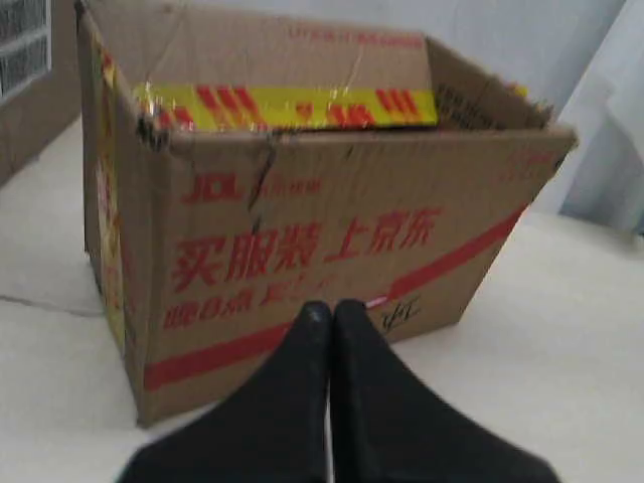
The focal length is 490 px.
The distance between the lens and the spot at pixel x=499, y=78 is 0.379 meters.
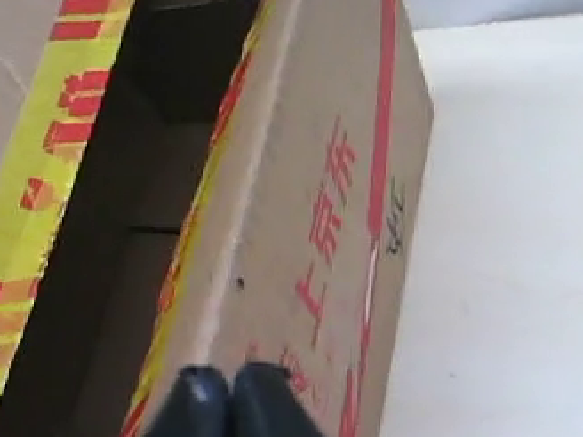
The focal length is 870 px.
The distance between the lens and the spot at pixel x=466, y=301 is 0.442 meters.
